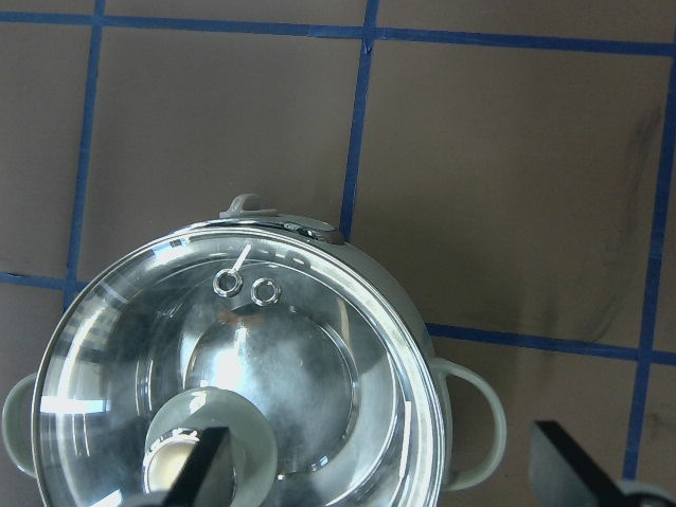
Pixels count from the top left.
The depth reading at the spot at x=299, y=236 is 28.1 centimeters.
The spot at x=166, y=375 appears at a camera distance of 34.0 centimeters.
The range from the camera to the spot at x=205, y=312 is 34.1 centimeters.
